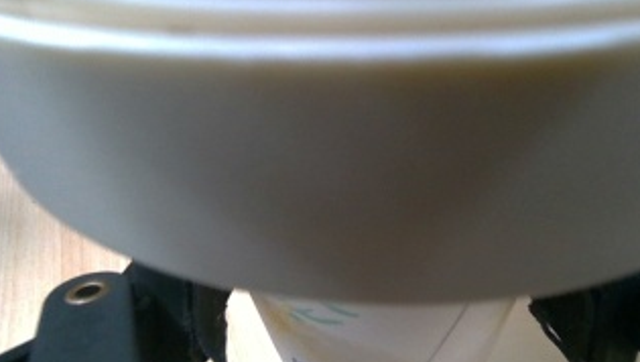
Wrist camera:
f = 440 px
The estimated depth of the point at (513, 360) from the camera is 20 cm.
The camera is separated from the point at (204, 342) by 8 cm.
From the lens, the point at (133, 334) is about 6 cm away.
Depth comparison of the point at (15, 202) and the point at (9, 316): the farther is the point at (15, 202).
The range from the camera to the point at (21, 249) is 27 cm.
